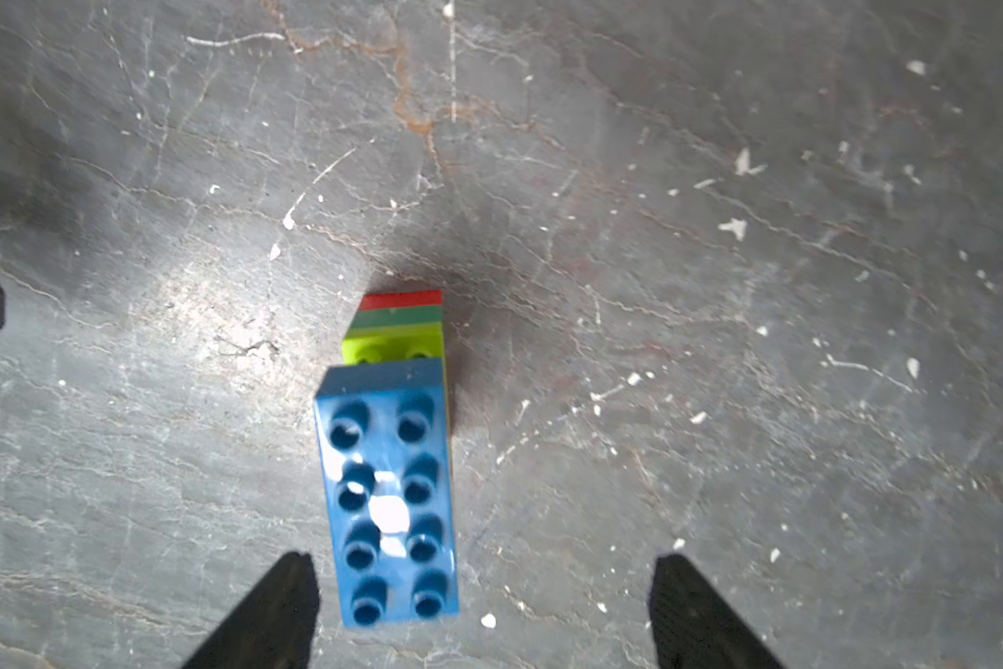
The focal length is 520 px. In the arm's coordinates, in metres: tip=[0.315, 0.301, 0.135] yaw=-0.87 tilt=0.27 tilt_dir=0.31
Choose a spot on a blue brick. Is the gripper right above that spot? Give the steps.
Blue brick: at (381, 404)
Going straight down, the gripper lands at: (465, 339)
Gap right in the picture ~ -0.025 m
Gap up in the picture ~ 0.013 m (as if seen from straight overhead; perspective puts the point's pixel below the landing spot)
Picture right, in the arm's axes = (cos(yaw), sin(yaw)) = (cos(-0.87), sin(-0.87)) = (0.645, -0.764)
Picture up, in the arm's axes = (-sin(yaw), cos(yaw)) = (0.764, 0.645)
Move = gap right * picture right + gap up * picture up = -0.025 * (0.645, -0.764) + 0.013 * (0.764, 0.645) = (-0.006, 0.027) m
New position = tip + move = (0.315, 0.301) + (-0.006, 0.027) = (0.309, 0.328) m
Length of the move = sqrt((-0.006)**2 + 0.027**2) = 0.028 m
Lined up (within 0.02 m)? 0.028 >= 0.02, so no
